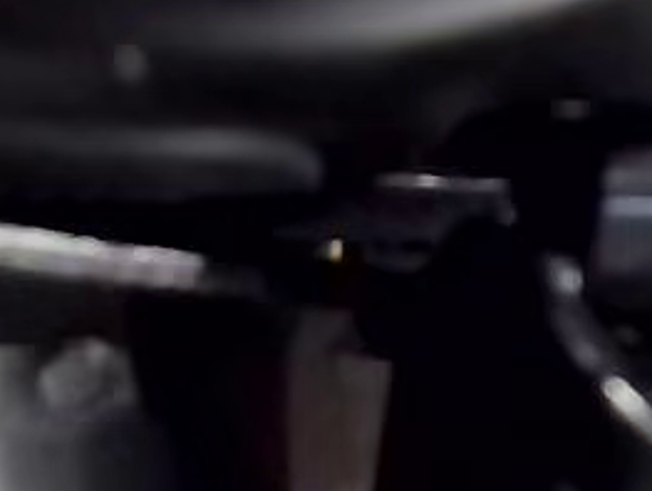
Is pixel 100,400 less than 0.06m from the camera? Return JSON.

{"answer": false}

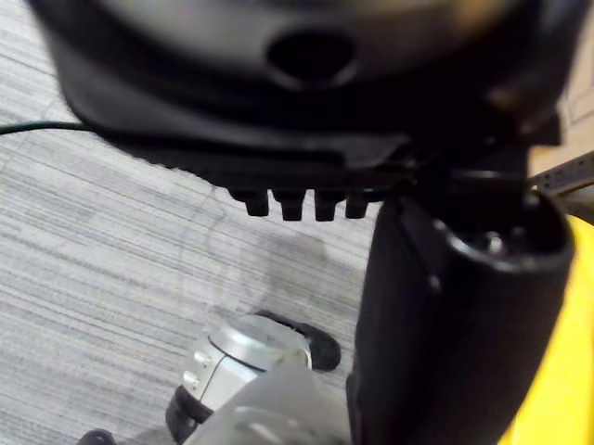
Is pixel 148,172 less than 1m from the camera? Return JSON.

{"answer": true}

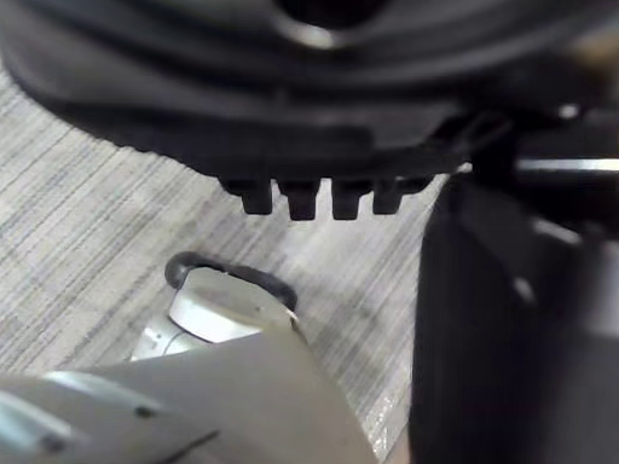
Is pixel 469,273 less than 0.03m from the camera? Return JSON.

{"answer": false}

